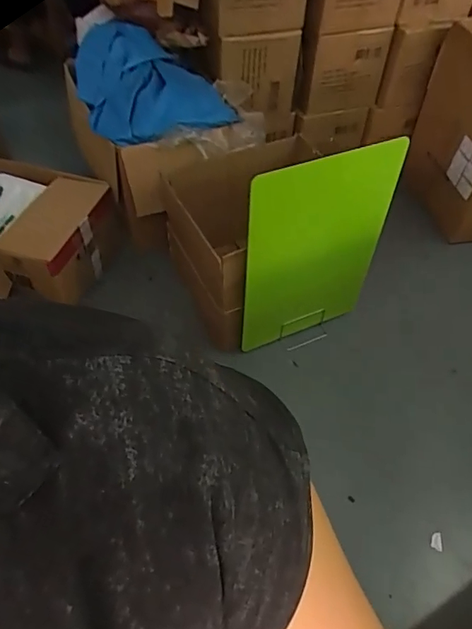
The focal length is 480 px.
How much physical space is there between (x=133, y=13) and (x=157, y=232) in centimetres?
88.8

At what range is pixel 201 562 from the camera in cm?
17.9

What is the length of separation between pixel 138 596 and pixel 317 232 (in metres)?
1.079

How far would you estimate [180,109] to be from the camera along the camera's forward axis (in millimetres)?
1482

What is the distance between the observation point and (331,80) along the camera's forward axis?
1821 millimetres

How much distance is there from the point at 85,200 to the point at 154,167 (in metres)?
0.315

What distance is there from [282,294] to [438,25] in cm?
112.0

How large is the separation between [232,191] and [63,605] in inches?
55.32

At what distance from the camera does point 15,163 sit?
1.632 m

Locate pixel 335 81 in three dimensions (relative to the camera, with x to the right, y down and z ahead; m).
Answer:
(0.379, -0.883, 1.803)

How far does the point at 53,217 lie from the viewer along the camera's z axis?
1595 millimetres

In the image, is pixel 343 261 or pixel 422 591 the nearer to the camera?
pixel 422 591

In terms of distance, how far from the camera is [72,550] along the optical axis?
16.8 cm

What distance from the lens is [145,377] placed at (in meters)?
0.186

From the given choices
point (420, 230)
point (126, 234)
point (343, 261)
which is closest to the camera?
point (343, 261)

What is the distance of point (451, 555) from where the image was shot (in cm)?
106.1

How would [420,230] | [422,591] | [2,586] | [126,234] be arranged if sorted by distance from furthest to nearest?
[420,230], [126,234], [422,591], [2,586]

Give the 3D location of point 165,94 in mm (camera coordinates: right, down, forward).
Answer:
(-222, -695, 1501)

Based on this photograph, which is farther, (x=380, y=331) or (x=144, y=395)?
(x=380, y=331)

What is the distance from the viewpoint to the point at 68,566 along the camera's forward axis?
0.167 metres

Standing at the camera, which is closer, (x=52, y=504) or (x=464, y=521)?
(x=52, y=504)

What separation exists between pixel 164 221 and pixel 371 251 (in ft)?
2.104

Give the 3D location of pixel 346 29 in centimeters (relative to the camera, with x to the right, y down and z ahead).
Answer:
(39.1, -100.8, 168.1)
